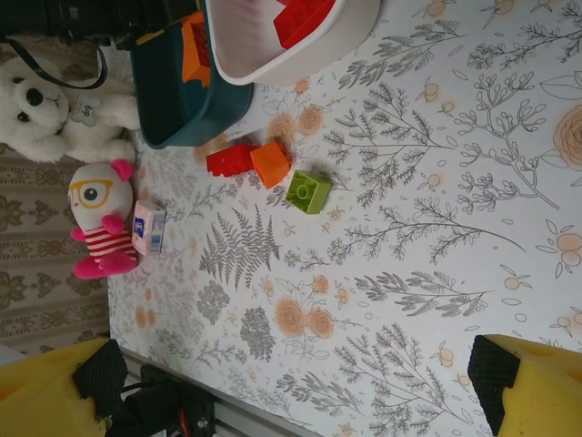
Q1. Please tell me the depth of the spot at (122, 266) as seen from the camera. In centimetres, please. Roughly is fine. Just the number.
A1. 58

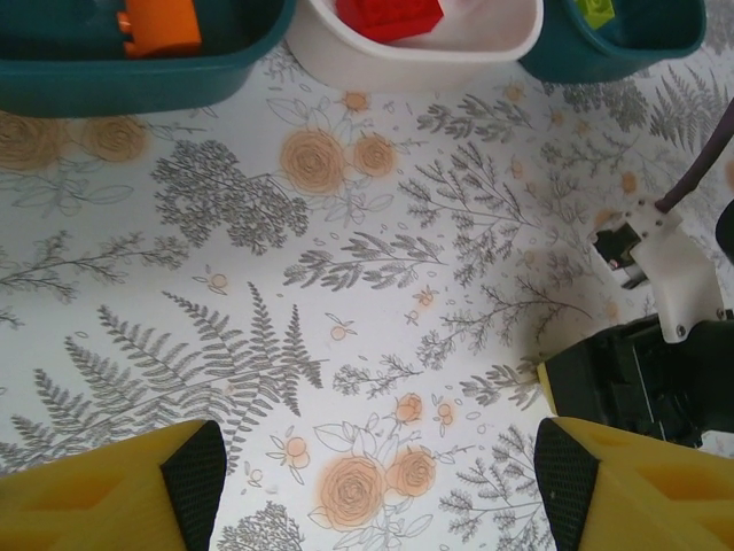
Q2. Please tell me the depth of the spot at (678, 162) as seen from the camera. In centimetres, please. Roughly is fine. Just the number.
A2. 43

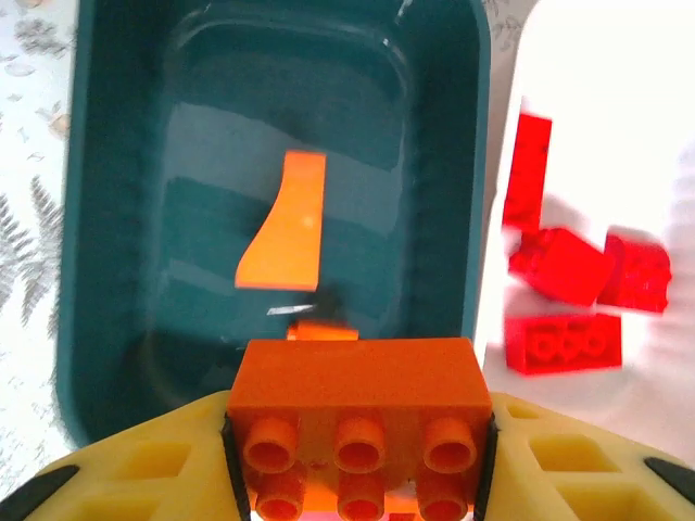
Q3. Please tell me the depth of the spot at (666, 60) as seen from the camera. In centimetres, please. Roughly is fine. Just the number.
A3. 24

